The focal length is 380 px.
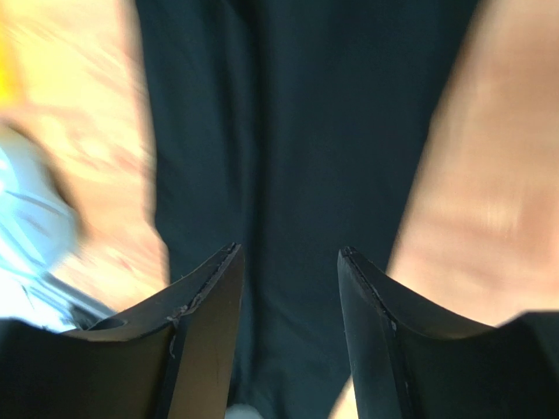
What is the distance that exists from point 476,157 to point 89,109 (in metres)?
0.355

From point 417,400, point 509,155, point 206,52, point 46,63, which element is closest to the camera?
point 417,400

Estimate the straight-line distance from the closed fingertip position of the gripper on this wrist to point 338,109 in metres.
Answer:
0.116

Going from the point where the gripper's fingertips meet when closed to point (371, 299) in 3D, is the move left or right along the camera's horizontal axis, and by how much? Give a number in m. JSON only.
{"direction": "right", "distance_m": 0.018}

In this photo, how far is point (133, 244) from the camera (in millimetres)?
457

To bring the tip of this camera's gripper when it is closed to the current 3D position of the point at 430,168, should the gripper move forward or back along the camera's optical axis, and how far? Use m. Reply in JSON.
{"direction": "forward", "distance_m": 0.065}

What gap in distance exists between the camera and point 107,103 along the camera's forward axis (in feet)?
1.178

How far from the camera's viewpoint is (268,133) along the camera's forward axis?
0.879 feet

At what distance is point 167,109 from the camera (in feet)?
1.037

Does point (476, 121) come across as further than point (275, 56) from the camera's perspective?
No

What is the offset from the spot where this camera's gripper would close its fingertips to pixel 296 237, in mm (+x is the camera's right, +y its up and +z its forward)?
(10, -6, 149)

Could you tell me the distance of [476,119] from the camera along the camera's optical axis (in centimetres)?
18.9

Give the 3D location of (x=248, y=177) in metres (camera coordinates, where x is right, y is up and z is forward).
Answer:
(-0.024, 0.026, 0.298)

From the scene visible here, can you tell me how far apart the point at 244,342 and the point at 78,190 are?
279 mm

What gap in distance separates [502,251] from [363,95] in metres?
0.121

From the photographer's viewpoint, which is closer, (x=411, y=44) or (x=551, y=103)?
(x=551, y=103)

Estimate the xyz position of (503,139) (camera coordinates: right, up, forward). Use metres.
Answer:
(0.114, 0.036, 0.186)

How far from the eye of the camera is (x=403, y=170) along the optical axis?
223mm

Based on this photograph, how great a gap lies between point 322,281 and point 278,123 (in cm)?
13.1

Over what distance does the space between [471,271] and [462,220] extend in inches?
1.41

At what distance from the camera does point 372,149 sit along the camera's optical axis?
0.228 metres

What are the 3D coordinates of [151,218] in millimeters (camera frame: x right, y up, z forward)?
(-137, -10, 407)

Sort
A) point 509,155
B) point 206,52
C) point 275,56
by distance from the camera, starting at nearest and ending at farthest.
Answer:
point 509,155, point 275,56, point 206,52

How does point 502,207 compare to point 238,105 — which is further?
point 238,105

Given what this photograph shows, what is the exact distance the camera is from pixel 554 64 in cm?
16.2

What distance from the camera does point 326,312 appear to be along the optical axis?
1.042 feet

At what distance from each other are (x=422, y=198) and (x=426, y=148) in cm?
3.1
